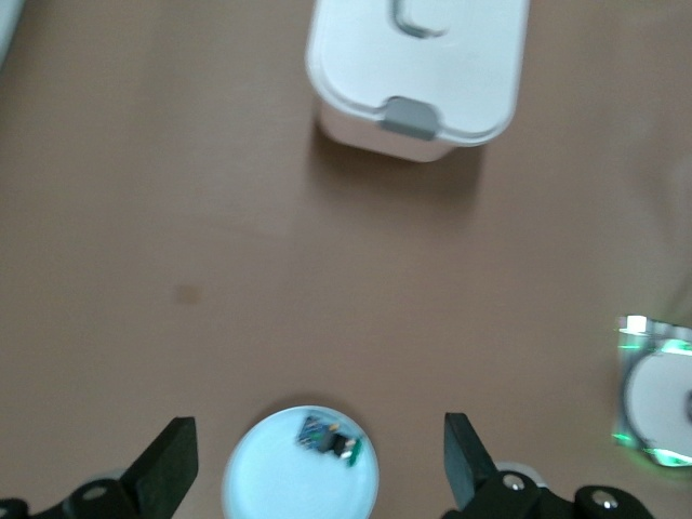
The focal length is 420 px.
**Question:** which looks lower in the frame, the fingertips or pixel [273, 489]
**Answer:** pixel [273, 489]

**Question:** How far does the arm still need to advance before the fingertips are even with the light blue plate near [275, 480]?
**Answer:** 0.338 meters

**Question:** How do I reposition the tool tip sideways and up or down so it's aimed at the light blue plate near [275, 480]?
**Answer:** left: 0.083 meters; down: 0.239 meters

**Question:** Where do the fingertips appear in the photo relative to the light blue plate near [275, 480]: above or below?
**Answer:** above

